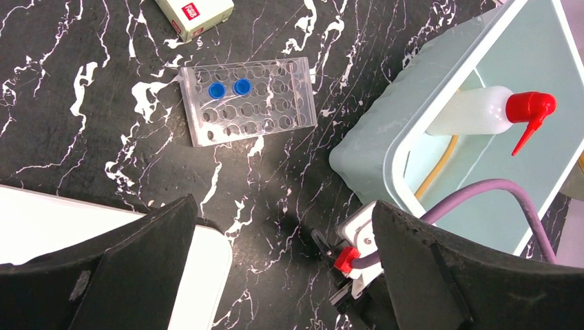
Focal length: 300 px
Input: Which image half, right or left, should the arm drop a lid in so it is on the other side from the red-nozzled wash bottle at 483,110?
Output: left
Input: Say the red-nozzled wash bottle at 483,110 is blown leftward. Does it drift toward the edge or the middle of the image?
Output: the middle
